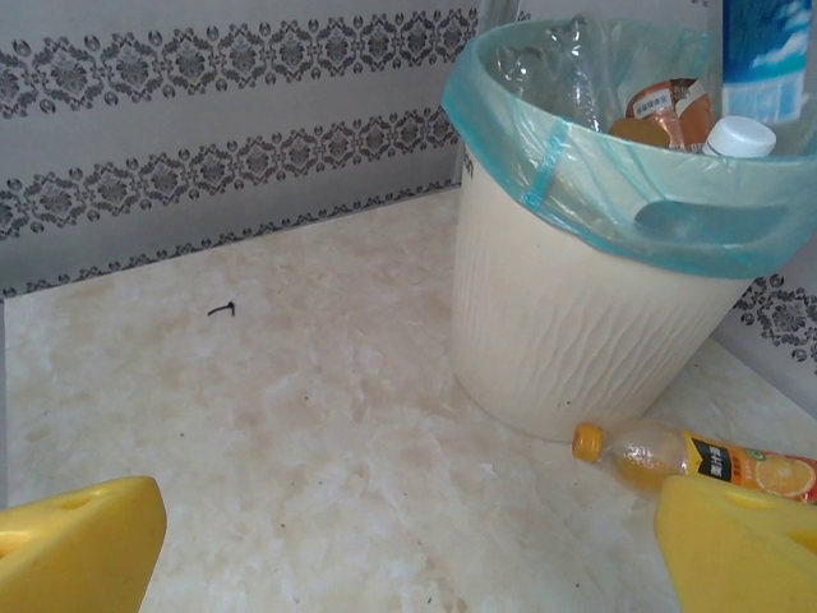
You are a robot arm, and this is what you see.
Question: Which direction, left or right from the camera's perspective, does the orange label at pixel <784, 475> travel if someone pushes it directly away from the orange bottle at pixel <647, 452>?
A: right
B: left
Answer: A: right

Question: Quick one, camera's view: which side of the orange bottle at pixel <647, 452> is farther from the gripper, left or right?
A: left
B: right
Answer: B: right

